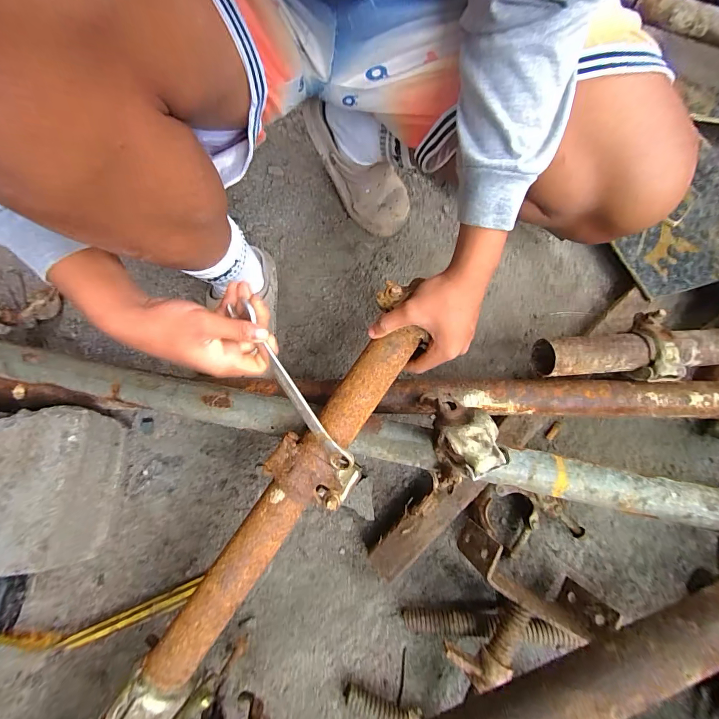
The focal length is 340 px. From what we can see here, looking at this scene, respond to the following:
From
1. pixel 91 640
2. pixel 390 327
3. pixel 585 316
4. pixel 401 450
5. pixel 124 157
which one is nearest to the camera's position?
pixel 124 157

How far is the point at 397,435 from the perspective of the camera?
0.40m

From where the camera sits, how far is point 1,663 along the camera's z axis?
438 millimetres

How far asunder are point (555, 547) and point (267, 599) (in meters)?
0.42

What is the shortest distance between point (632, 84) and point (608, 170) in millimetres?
69

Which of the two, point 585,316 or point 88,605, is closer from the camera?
point 88,605

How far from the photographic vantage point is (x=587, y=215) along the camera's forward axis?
0.36 meters

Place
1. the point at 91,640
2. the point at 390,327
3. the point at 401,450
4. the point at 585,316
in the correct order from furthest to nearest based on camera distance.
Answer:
the point at 585,316
the point at 91,640
the point at 401,450
the point at 390,327

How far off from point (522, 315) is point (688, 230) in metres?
0.33

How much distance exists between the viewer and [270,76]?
0.30 meters

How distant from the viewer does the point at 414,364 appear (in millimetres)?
387

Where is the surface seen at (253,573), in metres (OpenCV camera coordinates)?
(-0.109, 0.219, 0.350)

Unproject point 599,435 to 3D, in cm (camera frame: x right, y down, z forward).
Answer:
(39.0, 12.3, 55.4)

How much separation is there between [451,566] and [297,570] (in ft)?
0.71

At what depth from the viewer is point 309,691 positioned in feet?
1.44

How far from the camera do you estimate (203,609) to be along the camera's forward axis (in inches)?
13.22

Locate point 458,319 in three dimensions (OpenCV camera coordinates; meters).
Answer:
(0.100, -0.040, 0.345)

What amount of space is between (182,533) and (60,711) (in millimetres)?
234

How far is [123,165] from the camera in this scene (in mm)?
190

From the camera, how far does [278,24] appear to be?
287 mm

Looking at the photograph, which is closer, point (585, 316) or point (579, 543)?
point (579, 543)

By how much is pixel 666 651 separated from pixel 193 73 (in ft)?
1.85

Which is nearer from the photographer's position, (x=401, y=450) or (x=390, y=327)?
(x=390, y=327)
